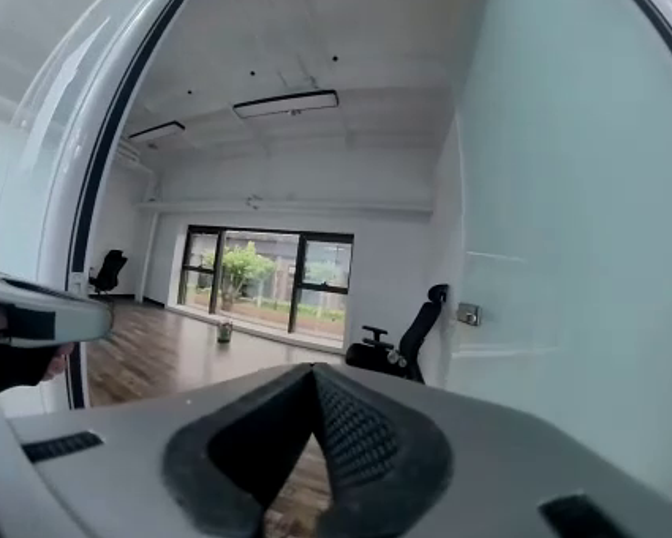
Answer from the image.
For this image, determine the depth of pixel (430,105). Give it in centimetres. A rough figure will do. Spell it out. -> Two hundred forty-seven centimetres
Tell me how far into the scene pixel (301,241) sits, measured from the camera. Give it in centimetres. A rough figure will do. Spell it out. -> Three hundred ninety-three centimetres
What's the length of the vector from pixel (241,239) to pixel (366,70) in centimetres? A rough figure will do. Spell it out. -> Three hundred forty-six centimetres
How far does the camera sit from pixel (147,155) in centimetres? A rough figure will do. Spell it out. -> Four hundred six centimetres
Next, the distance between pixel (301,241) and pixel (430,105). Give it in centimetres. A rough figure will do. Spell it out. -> Two hundred seventy-six centimetres
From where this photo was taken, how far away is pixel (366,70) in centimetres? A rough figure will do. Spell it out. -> Two hundred fourteen centimetres
